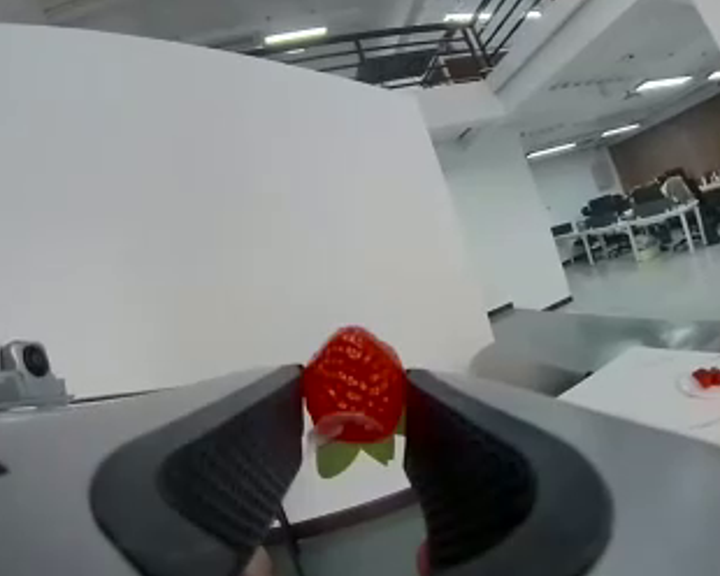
The photo places the spot at pixel (368, 154) at a depth of 1.57m.
The photo places the red strawberry located at (354, 386) at a depth of 0.11m.
The photo places the spot at pixel (528, 70) at a depth of 2.75m.
The photo places the spot at pixel (391, 224) at a depth of 1.58m.
The photo places the spot at pixel (653, 126) at a depth of 4.72m.
